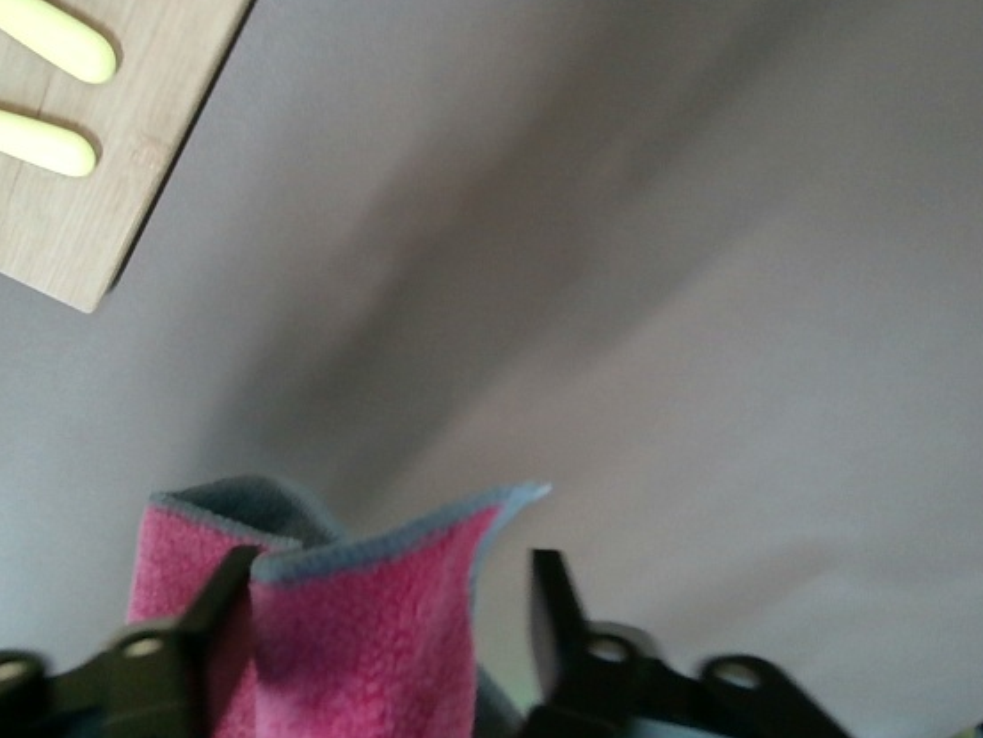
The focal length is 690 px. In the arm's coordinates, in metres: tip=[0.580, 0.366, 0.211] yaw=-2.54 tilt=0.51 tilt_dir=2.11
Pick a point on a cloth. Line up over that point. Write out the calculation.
Cloth: pixel (352, 651)
Going straight down, the gripper lands at: (400, 582)
Offset right in the image ≈ -0.007 m
Offset up in the image ≈ 0.009 m (as if seen from straight overhead; perspective puts the point's pixel below the landing spot)
Image right, in the arm's axes = (cos(yaw), sin(yaw)) = (cos(-2.54), sin(-2.54)) = (-0.824, -0.566)
Image up, in the arm's axes = (-sin(yaw), cos(yaw)) = (0.566, -0.824)
Move = offset right * image right + offset up * image up = -0.007 * (-0.824, -0.566) + 0.009 * (0.566, -0.824) = (0.011, -0.003) m
Goal = tip + move = (0.580, 0.366) + (0.011, -0.003) = (0.591, 0.363) m
Length of the move = sqrt(0.011^2 + (-0.003)^2) = 0.011 m
Lined up before the move (within 0.02 m)? 0.011 < 0.02, so yes
